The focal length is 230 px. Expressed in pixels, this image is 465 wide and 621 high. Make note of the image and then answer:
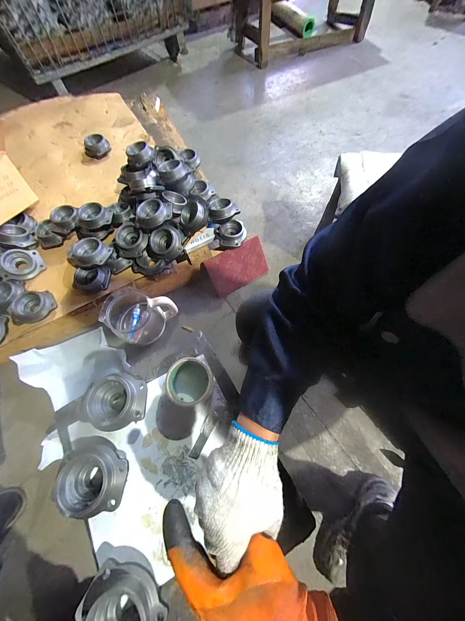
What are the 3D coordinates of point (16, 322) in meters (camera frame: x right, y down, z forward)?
(-0.650, 0.036, 0.684)

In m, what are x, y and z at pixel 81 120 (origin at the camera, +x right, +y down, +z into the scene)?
(-0.765, -0.963, 1.153)

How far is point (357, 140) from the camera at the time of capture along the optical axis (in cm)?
125.7

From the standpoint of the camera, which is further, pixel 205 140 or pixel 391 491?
pixel 205 140

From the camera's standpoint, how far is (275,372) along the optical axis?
263mm

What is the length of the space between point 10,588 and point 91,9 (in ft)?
7.942

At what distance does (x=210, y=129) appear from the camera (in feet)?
4.286

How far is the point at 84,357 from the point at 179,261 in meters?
0.465

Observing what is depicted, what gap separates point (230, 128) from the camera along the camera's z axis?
4.286ft

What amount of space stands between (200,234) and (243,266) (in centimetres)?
19.0

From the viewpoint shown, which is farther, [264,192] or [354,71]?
[354,71]

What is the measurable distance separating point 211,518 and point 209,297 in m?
0.686

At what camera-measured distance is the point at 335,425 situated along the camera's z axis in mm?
696

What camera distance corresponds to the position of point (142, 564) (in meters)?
0.357

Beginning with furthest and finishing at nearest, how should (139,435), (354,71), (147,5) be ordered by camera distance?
(354,71)
(147,5)
(139,435)

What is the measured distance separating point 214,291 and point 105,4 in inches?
72.42

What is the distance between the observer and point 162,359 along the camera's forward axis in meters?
0.505

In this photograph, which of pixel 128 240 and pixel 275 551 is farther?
pixel 128 240

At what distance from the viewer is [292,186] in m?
1.118

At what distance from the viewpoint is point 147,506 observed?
40.4 cm

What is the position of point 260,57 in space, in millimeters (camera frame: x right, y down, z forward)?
(215, -1964, 1773)

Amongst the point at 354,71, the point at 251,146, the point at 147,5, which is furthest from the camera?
the point at 354,71

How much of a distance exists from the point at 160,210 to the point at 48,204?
58.9 centimetres
